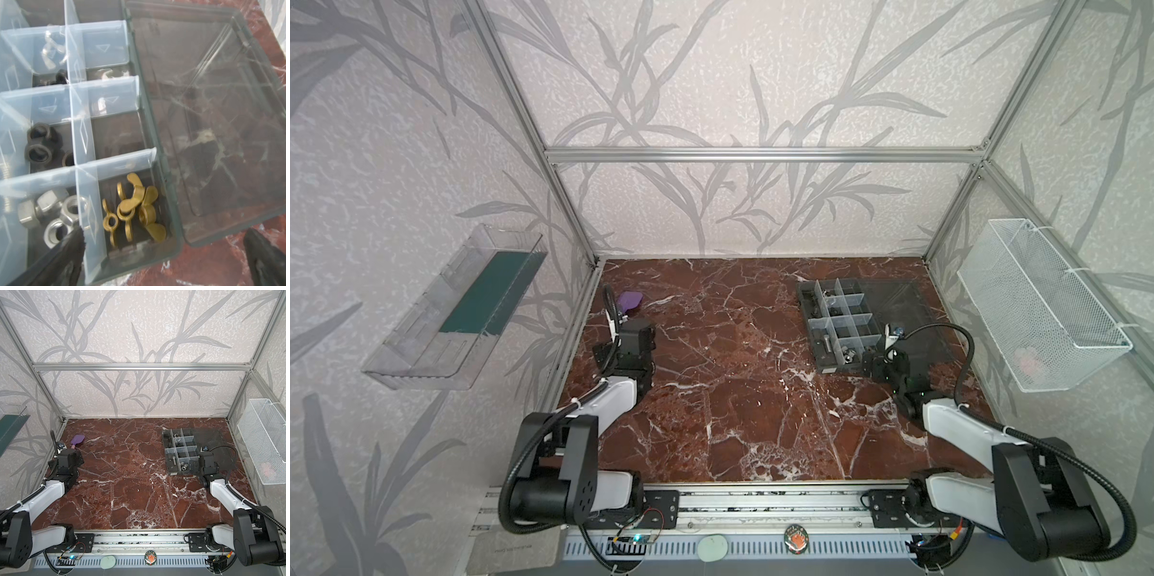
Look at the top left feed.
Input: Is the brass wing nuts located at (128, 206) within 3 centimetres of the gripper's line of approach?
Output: no
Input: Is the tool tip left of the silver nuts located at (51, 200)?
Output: no
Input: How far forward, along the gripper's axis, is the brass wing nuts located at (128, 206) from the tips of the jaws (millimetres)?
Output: 48 millimetres
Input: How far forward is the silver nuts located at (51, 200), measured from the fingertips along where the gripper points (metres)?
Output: 0.044 metres
